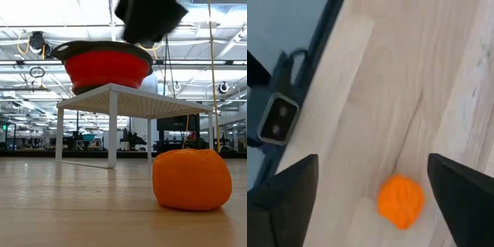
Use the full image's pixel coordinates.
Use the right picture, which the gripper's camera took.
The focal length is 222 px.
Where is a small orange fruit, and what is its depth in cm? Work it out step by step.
Location: (401, 201)
Edge pixels: (381, 187), (420, 214)
Span in the image = sqrt((420 - 381)^2 + (214 - 187)^2) = 47 px
Actual span: about 3.7 cm
Distance from the camera = focal length * actual span / span in the image = 222 * 3.7 / 47 = 17.5 cm
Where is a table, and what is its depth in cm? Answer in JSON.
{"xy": [472, 82], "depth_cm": 20.2}
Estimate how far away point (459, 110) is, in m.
0.201
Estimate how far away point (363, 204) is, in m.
0.206
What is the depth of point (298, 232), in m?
0.079
